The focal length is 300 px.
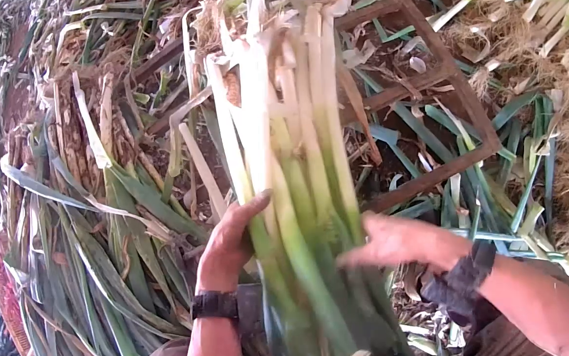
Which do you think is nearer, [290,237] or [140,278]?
[290,237]

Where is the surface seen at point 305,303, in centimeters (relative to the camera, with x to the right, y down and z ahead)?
(2.6, 17.1, 38.5)

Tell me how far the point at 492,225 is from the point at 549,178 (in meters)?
0.25

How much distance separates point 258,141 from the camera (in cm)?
44.7

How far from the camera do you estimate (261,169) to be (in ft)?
1.45

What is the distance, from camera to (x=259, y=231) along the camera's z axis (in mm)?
433

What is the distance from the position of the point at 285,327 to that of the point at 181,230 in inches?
10.11

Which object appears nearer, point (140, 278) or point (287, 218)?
point (287, 218)

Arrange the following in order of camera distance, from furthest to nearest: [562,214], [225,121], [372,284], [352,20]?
1. [562,214]
2. [352,20]
3. [225,121]
4. [372,284]

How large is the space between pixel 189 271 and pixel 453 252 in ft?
1.39

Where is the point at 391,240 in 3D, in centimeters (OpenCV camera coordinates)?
(12.8, 7.5, 34.0)

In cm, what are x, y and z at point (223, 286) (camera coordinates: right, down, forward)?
(-9.0, 15.3, 40.6)

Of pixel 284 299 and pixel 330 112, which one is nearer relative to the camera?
pixel 284 299

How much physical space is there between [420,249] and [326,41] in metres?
0.39

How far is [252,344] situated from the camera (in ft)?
1.60

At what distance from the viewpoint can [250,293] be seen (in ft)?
1.24

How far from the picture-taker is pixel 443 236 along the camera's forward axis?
0.975ft

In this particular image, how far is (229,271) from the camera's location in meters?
0.42

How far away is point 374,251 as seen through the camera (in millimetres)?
356

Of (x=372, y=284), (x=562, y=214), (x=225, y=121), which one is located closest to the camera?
(x=372, y=284)

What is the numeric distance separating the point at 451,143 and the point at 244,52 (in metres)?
0.61

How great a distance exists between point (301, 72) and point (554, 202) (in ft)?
2.70

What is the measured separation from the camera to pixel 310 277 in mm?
383
